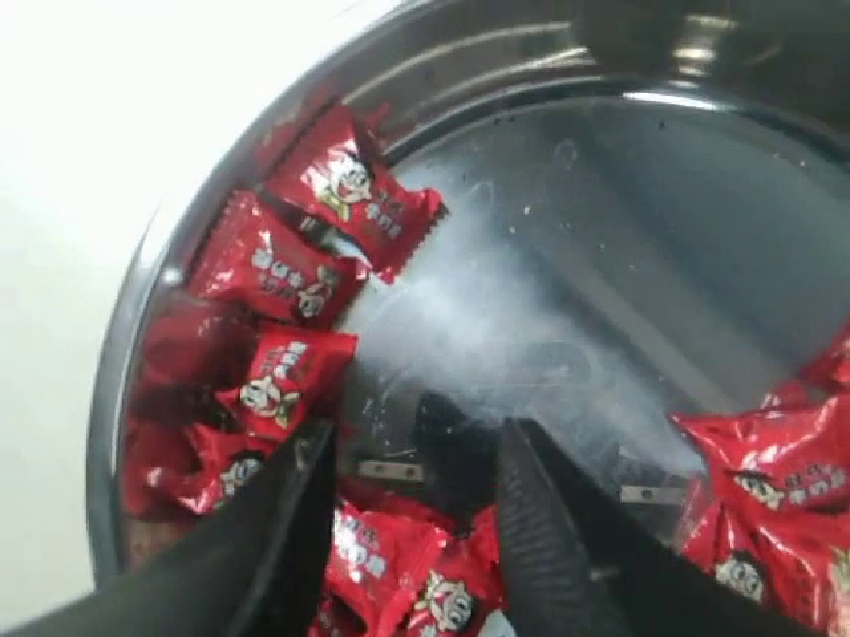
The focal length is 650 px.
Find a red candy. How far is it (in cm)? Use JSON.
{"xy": [258, 264], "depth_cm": 16.3}
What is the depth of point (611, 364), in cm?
16.9
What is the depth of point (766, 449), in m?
0.146
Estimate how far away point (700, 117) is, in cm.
17.1
